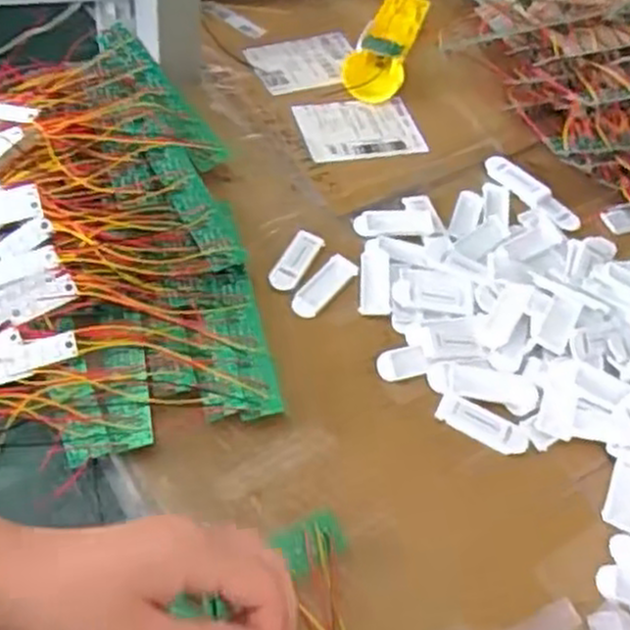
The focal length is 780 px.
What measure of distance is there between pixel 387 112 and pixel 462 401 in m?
0.29

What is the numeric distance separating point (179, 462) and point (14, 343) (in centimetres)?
12.9

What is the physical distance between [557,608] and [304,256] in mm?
275

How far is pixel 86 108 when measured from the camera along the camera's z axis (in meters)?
0.59

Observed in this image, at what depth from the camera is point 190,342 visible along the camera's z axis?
499mm

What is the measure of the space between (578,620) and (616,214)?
33.4 cm

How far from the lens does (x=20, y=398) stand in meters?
0.47

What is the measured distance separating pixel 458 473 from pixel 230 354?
15.8 cm

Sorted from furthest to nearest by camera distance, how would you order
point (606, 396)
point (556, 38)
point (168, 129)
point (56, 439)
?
1. point (556, 38)
2. point (168, 129)
3. point (606, 396)
4. point (56, 439)

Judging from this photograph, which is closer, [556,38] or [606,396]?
[606,396]

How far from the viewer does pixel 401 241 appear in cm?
58.6

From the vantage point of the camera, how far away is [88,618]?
1.064 feet

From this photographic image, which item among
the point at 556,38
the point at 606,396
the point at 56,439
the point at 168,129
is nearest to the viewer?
the point at 56,439

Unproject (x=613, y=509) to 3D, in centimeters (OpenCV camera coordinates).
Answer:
(17.9, 11.6, 48.3)

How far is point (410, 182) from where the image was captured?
24.92 inches

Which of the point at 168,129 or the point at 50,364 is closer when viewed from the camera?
the point at 50,364

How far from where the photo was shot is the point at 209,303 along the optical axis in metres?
0.51

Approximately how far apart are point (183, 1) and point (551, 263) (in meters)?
0.43

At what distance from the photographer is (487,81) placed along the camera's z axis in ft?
2.26

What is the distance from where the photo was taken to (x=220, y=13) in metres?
0.75

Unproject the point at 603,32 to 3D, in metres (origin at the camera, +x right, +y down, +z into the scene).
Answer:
(0.249, -0.245, 0.667)

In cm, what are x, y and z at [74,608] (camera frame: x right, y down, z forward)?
(-9.8, 11.8, 32.3)

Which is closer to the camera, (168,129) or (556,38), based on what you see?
(168,129)
